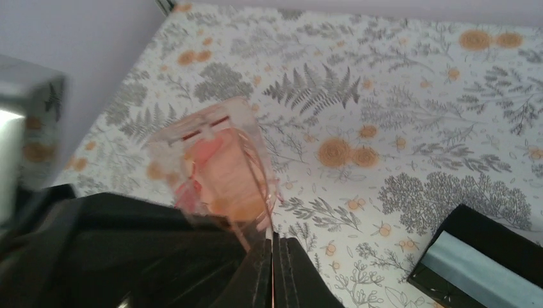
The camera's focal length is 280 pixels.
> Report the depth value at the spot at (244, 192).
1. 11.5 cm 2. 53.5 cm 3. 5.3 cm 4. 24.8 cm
1.
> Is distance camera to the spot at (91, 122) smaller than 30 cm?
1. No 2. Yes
1.
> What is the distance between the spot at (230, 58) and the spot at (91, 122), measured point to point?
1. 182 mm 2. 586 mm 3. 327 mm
3.
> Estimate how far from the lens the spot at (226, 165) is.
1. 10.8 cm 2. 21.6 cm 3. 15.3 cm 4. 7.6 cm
1.
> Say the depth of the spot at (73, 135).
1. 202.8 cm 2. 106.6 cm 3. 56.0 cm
3.
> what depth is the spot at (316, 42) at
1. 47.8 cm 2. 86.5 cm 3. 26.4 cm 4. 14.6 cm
1.
